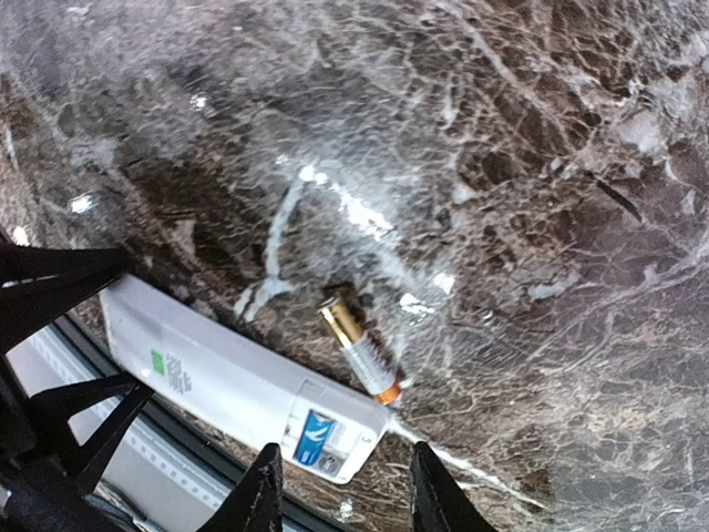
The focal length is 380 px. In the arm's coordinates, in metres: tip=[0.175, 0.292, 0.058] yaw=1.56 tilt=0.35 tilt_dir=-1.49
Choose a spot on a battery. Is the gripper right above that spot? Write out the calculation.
Battery: pixel (366, 359)
Spot straight below the gripper: (380, 379)
Error right in the image: about -0.005 m
Error up in the image: about 0.008 m
Image right, in the arm's axes = (cos(yaw), sin(yaw)) = (cos(1.56), sin(1.56)) = (0.011, 1.000)
Image up, in the arm's axes = (-sin(yaw), cos(yaw)) = (-1.000, 0.011)
Move = error right * image right + error up * image up = -0.005 * (0.011, 1.000) + 0.008 * (-1.000, 0.011) = (-0.008, -0.005) m
New position = tip + move = (0.175, 0.292) + (-0.008, -0.005) = (0.167, 0.287) m
Length of the move = sqrt((-0.008)^2 + (-0.005)^2) = 0.009 m
Lined up (within 0.02 m)? 0.009 < 0.02, so yes
